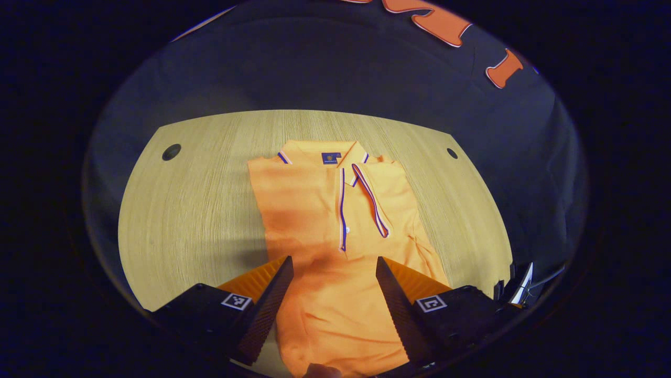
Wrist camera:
Quick one: point (257,156) or point (421,113), which is farther out from the camera?
Point (421,113)

Quick one: point (293,292) or point (327,157), which is farther out from the camera?
Point (327,157)

How far back from the lens is point (292,255)? Roughly is fine. Say it as you would aloud.
Twenty-one centimetres

Please verify whether the lens is less than 50 centimetres from point (346,259).
Yes

